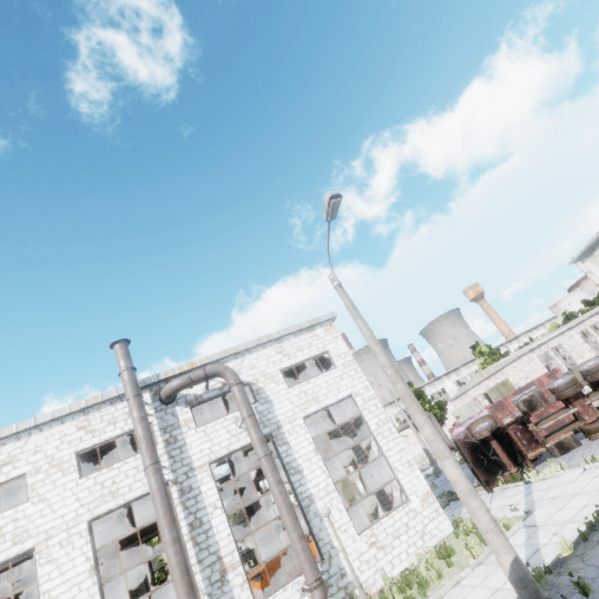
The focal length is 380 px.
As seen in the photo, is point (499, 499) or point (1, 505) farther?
point (1, 505)

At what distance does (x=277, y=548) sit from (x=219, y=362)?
1031cm

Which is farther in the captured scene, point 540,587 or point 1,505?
point 1,505

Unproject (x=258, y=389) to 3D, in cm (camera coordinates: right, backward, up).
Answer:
(-190, -1844, -422)

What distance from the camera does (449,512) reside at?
20.3 meters

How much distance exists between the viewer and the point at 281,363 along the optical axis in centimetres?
1937

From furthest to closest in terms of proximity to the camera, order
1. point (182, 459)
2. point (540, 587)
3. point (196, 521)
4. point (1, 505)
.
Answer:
point (1, 505) → point (182, 459) → point (196, 521) → point (540, 587)

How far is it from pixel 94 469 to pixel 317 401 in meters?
13.6

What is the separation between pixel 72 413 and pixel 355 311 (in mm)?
12853

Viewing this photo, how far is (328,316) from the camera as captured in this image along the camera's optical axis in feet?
69.3

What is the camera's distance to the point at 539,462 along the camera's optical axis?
19304mm

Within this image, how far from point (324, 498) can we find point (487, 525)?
903 centimetres

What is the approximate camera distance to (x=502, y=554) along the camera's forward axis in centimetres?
852

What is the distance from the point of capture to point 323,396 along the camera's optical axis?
62.0 feet

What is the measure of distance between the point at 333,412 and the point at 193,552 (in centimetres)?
1142

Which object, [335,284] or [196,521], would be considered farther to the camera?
[196,521]

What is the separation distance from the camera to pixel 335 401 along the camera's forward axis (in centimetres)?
1888

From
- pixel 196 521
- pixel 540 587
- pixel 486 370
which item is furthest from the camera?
pixel 486 370

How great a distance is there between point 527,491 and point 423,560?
5.54 metres

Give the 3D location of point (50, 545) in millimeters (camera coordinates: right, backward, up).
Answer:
(-8655, -14065, -8484)

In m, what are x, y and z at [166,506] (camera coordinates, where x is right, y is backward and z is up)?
(-4.72, -14.25, -7.34)

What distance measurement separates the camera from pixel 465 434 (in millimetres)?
19647

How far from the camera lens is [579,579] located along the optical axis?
7.71 m
